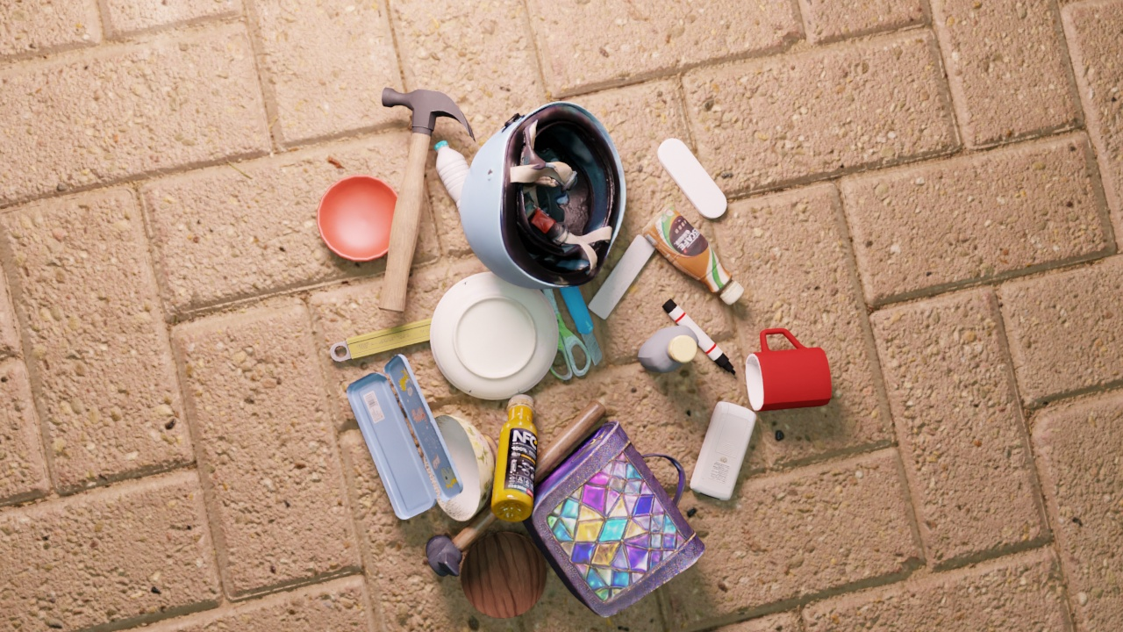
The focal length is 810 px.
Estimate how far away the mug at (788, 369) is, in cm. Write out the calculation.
Opposite edges: (745, 369), (829, 369)
Physical size across the view ≈ 12.0 cm
Size in the image = 829 − 745 = 84 px
Depth = focal length × physical size / size in the image = 810 × 12.0 / 84 = 115.7 cm
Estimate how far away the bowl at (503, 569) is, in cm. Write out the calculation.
Opposite edges: (460, 574), (547, 574)
Physical size across the view ≈ 12.2 cm
Size in the image = 547 − 460 = 87 px
Depth = focal length × physical size / size in the image = 810 × 12.2 / 87 = 113.6 cm
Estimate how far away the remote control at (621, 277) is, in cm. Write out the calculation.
Opposite edges: (648, 240), (595, 314)
Physical size across the view ≈ 13.2 cm
Size in the image = √((648 − 595)² + (314 − 240)²) = 91 px
Depth = focal length × physical size / size in the image = 810 × 13.2 / 91 = 117.5 cm
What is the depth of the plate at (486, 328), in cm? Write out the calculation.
Opposite edges: (429, 336), (558, 336)
Physical size across the view ≈ 18.0 cm
Size in the image = 558 − 429 = 129 px
Depth = focal length × physical size / size in the image = 810 × 18.0 / 129 = 113.0 cm
